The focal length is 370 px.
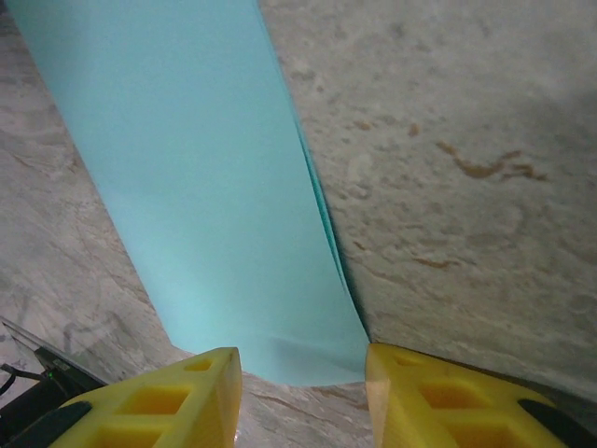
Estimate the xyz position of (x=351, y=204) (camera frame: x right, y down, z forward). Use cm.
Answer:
(1.1, -0.4, 7.6)

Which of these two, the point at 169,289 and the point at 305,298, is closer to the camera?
the point at 305,298

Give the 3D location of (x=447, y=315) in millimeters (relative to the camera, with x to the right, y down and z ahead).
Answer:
(30, 19, 75)

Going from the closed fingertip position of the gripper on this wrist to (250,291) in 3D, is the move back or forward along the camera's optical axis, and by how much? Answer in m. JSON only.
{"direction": "forward", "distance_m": 0.020}

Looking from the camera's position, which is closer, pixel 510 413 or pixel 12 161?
pixel 510 413

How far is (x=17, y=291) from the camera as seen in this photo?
1.243ft

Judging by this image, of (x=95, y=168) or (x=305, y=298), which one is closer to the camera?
(x=305, y=298)

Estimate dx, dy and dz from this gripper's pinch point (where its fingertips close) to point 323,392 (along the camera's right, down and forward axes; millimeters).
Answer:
(6, 19, 23)

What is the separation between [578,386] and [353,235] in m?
0.049

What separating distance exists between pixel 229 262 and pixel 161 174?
1.36 inches

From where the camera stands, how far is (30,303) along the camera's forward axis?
36.9 cm

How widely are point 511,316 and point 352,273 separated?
33 millimetres

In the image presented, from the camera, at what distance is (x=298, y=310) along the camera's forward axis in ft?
0.338

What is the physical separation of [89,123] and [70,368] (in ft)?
1.224

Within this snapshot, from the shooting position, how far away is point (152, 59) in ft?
0.299

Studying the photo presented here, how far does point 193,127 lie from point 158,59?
1.8 centimetres

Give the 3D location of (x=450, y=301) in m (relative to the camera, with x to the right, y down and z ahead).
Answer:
(0.030, 0.016, 0.073)

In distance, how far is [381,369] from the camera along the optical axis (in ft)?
0.257

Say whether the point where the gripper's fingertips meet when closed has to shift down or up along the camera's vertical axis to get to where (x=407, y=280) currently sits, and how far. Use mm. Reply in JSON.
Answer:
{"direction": "up", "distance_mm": 24}

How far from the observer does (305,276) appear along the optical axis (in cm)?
9.5

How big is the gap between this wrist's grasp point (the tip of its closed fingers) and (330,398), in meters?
0.031

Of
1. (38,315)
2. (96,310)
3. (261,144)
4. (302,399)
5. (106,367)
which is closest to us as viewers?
(261,144)

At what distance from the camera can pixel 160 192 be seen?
0.118 m

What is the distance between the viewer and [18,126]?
0.542ft

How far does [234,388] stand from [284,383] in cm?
4.4

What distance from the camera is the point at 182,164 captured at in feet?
0.342

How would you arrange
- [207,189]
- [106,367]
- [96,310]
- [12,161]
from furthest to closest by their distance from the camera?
[106,367], [96,310], [12,161], [207,189]
